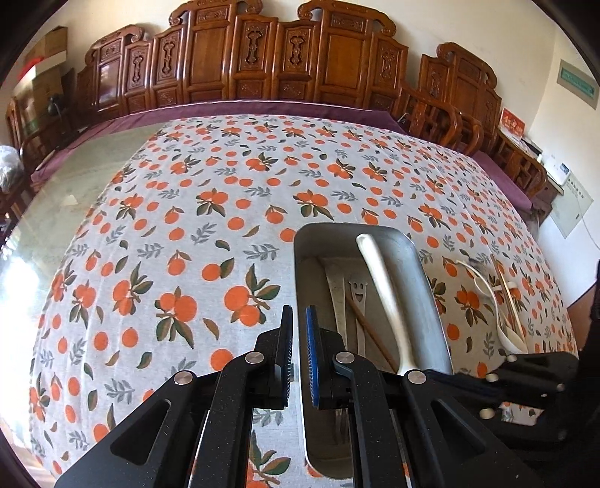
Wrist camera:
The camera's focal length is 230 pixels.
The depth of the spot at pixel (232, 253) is 24.7 centimetres.
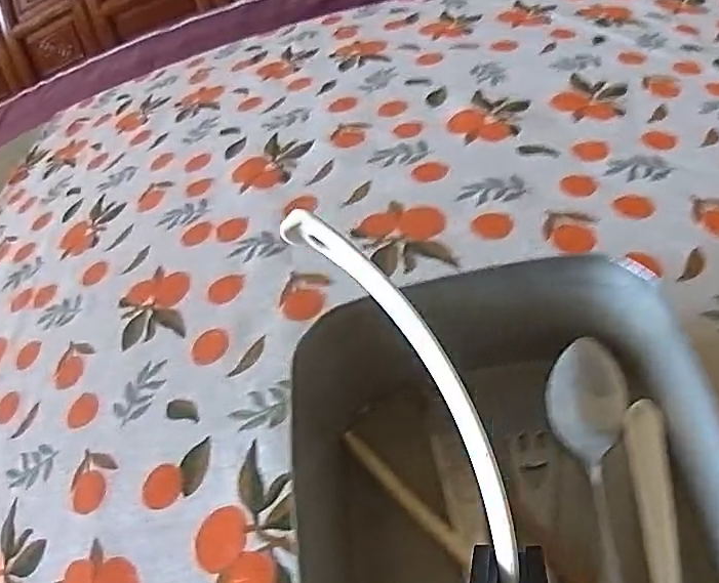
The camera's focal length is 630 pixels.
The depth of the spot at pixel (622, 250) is 27.3 centimetres.
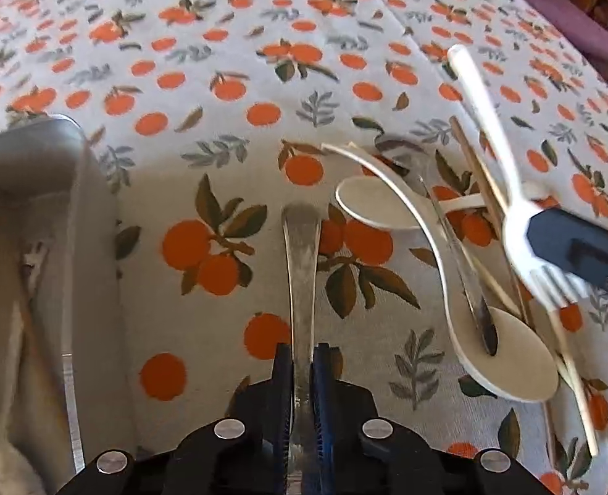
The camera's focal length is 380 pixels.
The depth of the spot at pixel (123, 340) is 15.2 centimetres.
